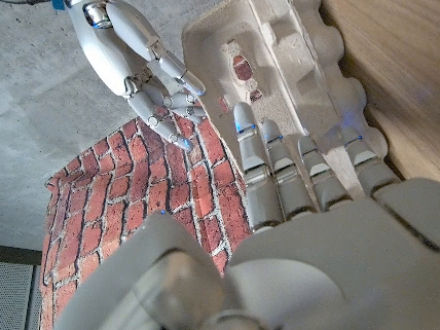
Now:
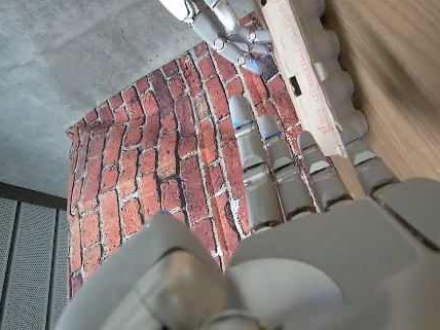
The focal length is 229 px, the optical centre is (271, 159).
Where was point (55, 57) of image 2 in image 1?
[34, 105]
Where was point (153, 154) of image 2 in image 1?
[141, 208]
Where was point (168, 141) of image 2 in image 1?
[157, 191]
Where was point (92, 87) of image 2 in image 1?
[75, 134]
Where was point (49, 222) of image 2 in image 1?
[24, 282]
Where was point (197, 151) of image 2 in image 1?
[191, 202]
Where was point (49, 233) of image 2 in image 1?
[23, 296]
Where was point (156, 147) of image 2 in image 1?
[145, 199]
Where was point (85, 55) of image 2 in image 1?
[68, 101]
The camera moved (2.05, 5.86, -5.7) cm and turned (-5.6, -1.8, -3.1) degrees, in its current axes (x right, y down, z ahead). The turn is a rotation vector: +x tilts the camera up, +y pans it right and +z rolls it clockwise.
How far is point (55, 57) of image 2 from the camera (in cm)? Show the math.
Match in image 1: (34, 105)
Lens distortion: small, but non-square pixels can throw off triangulation
Estimated depth ≈ 86.1 cm
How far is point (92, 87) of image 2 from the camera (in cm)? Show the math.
Match in image 1: (75, 134)
Lens distortion: small, but non-square pixels can throw off triangulation
Estimated depth ≈ 98.9 cm
